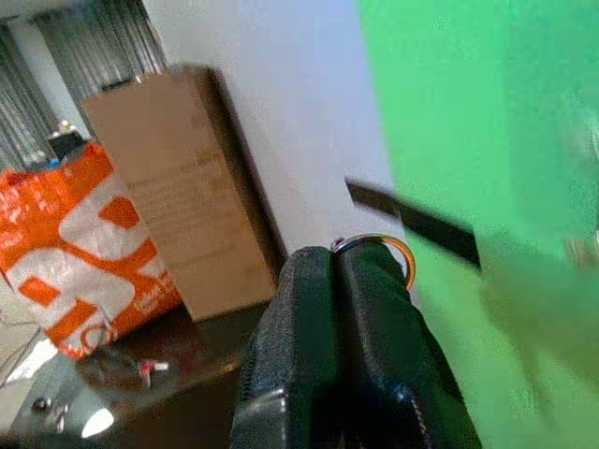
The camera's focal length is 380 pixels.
From where this photo was taken, how far away is the point at (187, 224) in inches?
~24.8 in
Not the pixel distance, the real one: how far is the point at (114, 341) from the point at (526, 150) in inches?
~32.0 in
In this picture, how far from the camera is the point at (256, 224) in inches?
~25.4 in
Guess how far the point at (526, 150) is from the lens. Give it in inches.
~3.6 in
How far away does the point at (38, 267) sit from the point where this was shot in inches?
~26.6 in
